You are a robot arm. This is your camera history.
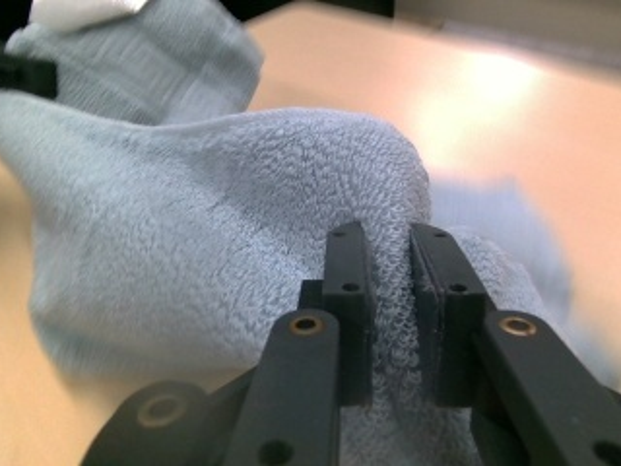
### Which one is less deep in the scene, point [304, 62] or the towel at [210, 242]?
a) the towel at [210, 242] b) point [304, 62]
a

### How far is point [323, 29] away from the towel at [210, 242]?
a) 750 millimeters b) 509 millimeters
b

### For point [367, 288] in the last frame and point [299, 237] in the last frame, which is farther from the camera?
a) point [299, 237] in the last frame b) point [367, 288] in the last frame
a

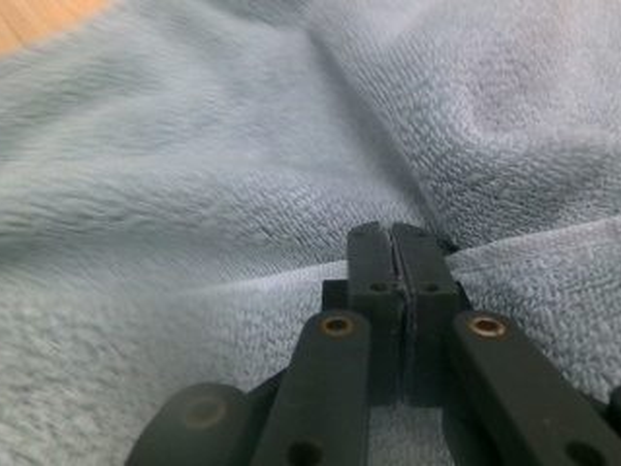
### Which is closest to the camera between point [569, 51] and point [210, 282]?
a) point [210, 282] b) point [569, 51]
a

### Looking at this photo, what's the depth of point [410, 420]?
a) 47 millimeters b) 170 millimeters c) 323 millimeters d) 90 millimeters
d

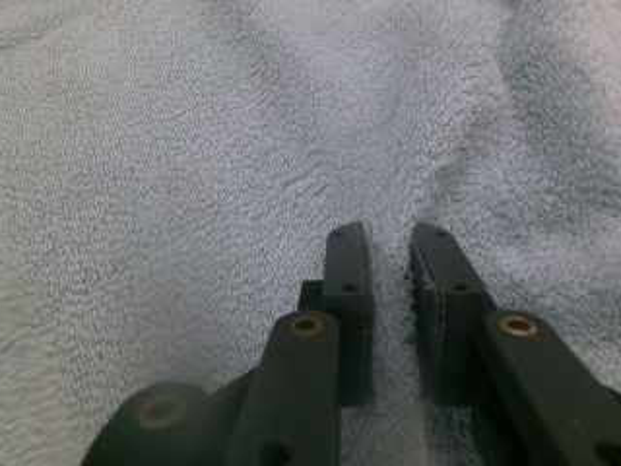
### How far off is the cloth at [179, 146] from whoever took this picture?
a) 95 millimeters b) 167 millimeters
b

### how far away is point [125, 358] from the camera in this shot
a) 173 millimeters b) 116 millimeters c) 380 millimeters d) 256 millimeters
b

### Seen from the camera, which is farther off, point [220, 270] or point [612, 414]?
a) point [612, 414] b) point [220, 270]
b

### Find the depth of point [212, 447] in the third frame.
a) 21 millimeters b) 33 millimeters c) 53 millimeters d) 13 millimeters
c

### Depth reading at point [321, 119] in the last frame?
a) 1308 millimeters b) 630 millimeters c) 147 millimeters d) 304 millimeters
c

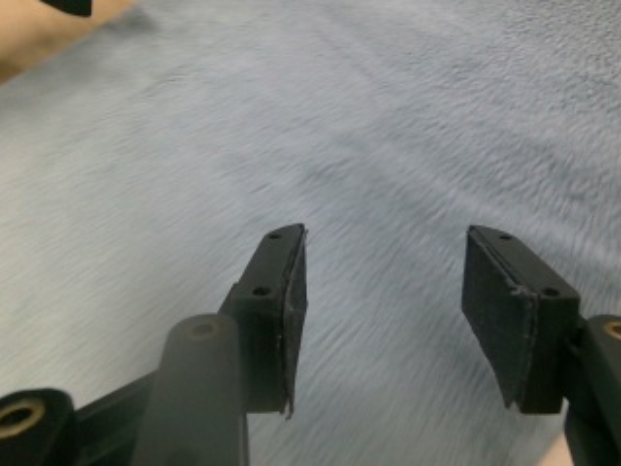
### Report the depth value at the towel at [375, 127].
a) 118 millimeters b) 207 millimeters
b

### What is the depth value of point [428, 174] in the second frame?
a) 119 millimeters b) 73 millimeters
a

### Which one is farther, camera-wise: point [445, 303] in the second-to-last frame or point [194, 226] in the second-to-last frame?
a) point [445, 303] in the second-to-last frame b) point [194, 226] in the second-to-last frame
b

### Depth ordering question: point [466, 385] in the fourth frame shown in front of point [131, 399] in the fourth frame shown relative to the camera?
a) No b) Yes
a

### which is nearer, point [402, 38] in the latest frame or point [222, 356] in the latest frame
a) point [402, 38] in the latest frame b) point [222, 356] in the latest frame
b

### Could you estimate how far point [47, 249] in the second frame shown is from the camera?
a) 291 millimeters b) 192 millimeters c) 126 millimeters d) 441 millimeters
c

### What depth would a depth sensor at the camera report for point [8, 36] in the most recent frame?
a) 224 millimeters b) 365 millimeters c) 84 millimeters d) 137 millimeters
b

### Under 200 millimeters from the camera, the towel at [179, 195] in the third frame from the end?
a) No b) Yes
b

